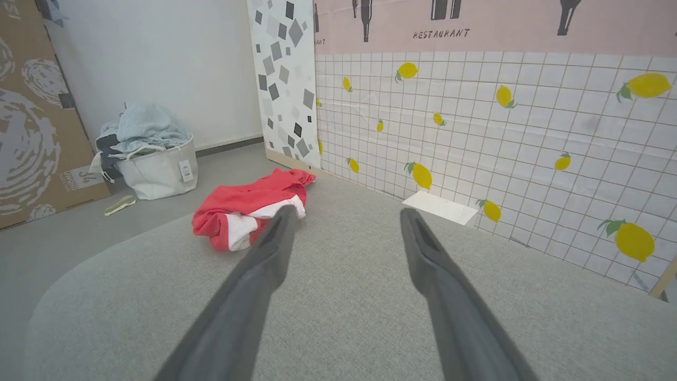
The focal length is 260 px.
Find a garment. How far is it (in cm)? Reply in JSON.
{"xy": [245, 209], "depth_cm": 34.7}
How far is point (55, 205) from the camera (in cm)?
128.1
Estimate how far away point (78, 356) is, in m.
0.23
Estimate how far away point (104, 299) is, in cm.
29.2
